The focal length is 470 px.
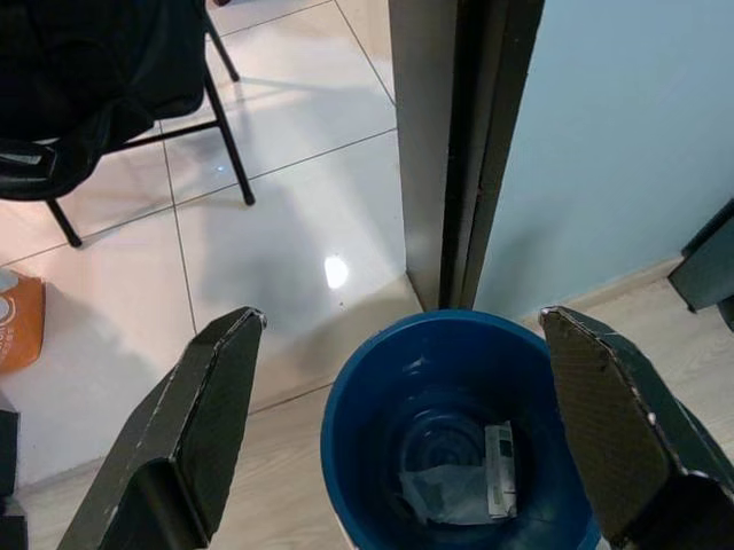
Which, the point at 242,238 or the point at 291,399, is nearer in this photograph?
the point at 291,399

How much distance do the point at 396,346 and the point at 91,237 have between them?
0.823 meters

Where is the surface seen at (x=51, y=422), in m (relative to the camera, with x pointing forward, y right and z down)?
(0.860, -0.597, 0.276)

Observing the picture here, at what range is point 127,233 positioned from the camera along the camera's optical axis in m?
1.040

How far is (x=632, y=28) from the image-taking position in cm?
31.9

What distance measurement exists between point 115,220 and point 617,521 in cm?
117.9

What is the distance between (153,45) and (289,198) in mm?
467

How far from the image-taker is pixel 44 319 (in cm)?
95.6

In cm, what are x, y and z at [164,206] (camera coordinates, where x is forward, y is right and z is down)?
(106.7, -47.5, -15.7)

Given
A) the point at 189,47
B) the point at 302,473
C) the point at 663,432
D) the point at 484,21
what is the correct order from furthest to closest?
1. the point at 302,473
2. the point at 189,47
3. the point at 484,21
4. the point at 663,432

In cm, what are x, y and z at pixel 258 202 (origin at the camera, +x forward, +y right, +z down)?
(104.7, -25.2, -16.4)

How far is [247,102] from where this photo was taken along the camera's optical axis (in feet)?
3.967

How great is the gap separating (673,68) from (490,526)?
2.050ft

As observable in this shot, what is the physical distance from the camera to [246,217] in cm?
103.2

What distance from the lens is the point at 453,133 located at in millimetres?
407

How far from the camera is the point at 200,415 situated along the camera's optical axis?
72 millimetres

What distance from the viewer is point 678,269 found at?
83.2 cm

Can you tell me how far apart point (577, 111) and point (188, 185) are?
935 millimetres

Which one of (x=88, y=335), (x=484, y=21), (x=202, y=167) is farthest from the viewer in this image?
(x=202, y=167)

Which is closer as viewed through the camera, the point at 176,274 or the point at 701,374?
the point at 701,374

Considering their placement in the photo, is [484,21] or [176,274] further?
[176,274]

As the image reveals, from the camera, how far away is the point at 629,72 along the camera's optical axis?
1.178 feet

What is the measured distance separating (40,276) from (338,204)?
26.31 inches
